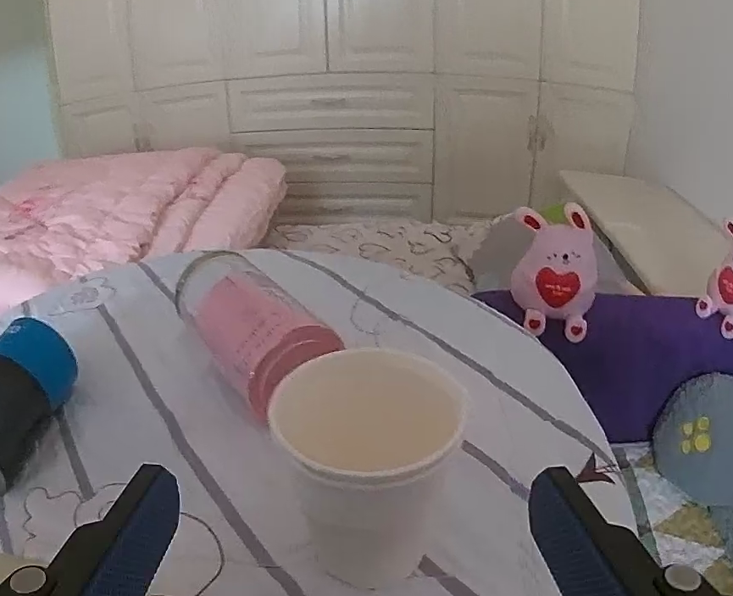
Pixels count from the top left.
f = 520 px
Q: i need the depth for pixel x=180, y=543
Measure in m.
A: ~0.23 metres
Q: i need the depth for pixel x=224, y=126
Measure in m.
A: ~1.93 metres
Q: i need the depth for pixel x=479, y=426
Measure in m.
A: ~0.30 metres
